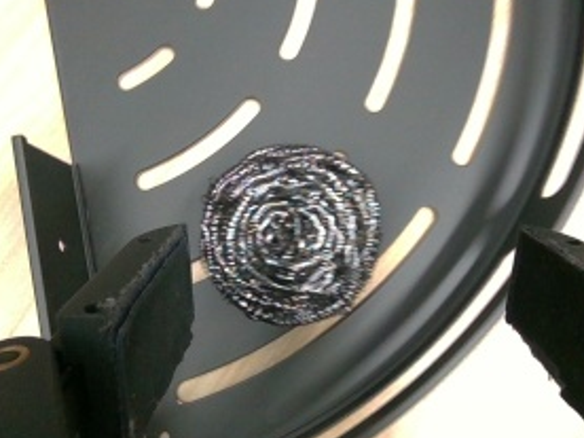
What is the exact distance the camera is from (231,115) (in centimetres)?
18.4

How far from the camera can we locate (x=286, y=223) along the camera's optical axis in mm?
136

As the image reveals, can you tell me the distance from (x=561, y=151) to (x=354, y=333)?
0.110 m

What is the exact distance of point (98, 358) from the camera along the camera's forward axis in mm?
67

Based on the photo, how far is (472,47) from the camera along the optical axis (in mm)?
186

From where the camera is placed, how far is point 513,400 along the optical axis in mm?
168

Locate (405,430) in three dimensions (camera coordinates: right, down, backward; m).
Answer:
(0.042, 0.079, -0.168)

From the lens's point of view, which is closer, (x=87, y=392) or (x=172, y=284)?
(x=87, y=392)

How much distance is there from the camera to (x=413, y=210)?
0.583 ft

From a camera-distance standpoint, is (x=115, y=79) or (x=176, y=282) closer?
(x=176, y=282)

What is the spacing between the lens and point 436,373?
0.170 m

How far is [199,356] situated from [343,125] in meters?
0.105

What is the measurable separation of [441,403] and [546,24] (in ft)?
0.522

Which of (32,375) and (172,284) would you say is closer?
(32,375)

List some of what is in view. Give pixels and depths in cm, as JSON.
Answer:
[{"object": "dark slotted tray", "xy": [453, 66], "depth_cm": 18.5}]

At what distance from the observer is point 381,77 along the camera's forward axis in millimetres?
185

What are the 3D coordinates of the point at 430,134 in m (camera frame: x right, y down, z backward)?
(0.056, -0.034, -0.182)

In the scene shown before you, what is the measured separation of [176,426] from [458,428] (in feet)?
0.343
